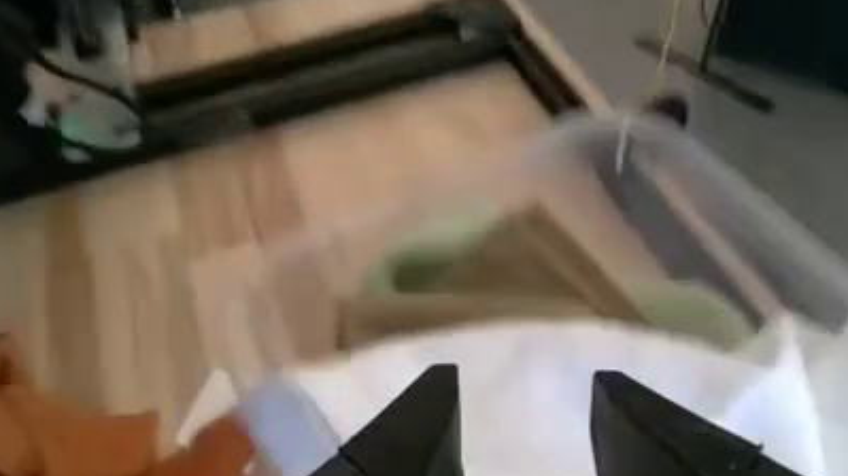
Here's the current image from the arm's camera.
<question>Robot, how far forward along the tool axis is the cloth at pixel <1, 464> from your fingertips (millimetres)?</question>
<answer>133</answer>
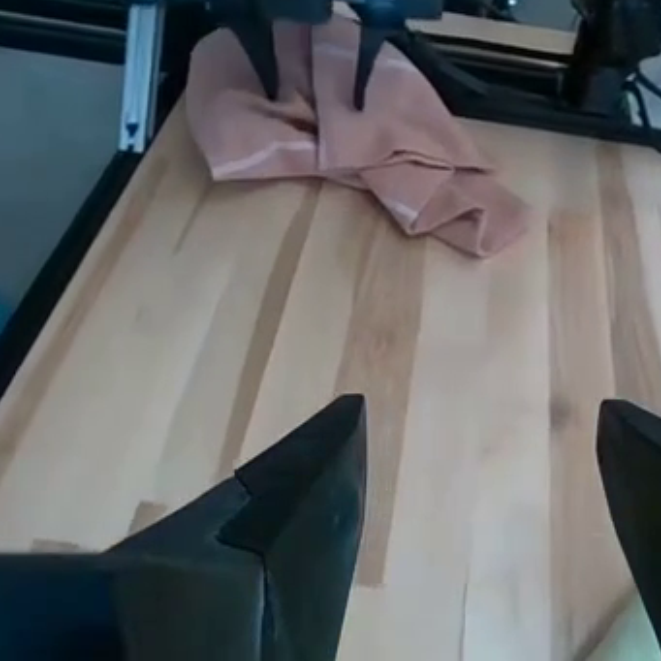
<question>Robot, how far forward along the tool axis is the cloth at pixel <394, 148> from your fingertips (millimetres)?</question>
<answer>413</answer>
